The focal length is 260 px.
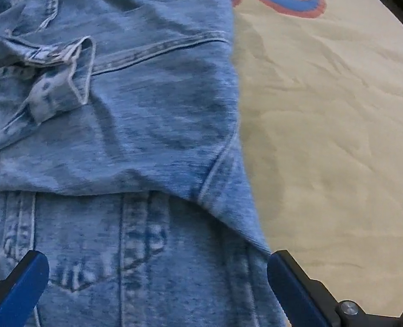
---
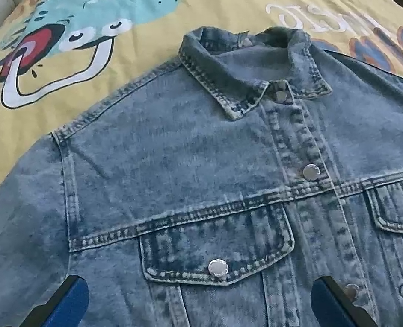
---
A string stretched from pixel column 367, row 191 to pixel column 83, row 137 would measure twelve inches.
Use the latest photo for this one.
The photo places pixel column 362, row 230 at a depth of eight inches.
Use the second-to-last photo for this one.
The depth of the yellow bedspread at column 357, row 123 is eight inches.
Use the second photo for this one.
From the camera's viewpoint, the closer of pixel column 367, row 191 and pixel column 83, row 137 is pixel column 367, row 191.
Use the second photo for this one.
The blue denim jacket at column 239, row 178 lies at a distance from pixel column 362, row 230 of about five inches.
